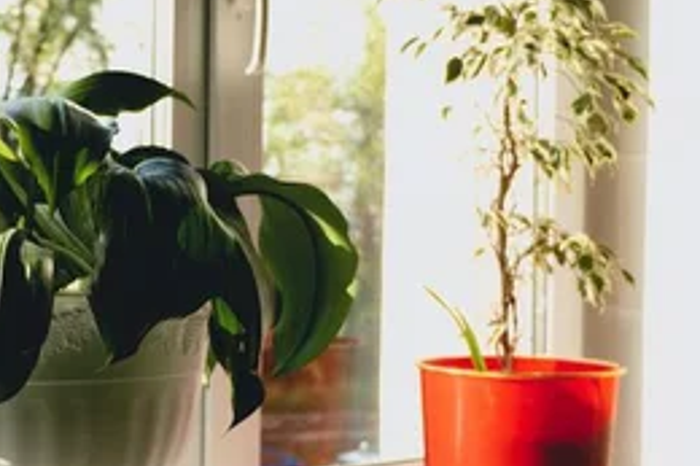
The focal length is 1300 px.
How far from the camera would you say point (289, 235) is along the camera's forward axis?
3.62 ft

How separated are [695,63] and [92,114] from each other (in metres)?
1.14

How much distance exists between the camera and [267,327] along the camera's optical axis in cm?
108

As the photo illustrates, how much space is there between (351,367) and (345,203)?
213 mm

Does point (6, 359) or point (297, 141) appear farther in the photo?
point (297, 141)

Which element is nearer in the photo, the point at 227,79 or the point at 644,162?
the point at 227,79

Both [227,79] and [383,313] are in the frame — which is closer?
[227,79]

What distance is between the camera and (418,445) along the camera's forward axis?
1787 mm

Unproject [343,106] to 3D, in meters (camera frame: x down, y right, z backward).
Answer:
(-0.16, -0.01, -1.67)

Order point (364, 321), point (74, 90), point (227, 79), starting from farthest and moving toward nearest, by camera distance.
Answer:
point (364, 321) → point (227, 79) → point (74, 90)

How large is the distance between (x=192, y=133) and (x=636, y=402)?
832 millimetres

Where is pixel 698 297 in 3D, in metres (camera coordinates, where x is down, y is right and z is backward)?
(0.09, 0.48, -1.85)

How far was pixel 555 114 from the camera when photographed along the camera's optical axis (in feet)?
6.18

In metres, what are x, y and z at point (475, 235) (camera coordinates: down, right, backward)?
(0.00, 0.17, -1.84)

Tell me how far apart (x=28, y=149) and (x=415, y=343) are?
1017 mm

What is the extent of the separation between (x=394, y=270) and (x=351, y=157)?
0.18 m

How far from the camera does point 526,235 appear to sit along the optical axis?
184cm

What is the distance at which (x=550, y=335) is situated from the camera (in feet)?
6.27

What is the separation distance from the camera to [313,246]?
1.10 m

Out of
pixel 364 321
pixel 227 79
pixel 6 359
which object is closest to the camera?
pixel 6 359

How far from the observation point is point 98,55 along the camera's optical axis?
140cm

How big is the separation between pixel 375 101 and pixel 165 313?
91cm

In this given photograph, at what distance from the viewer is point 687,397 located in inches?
73.5
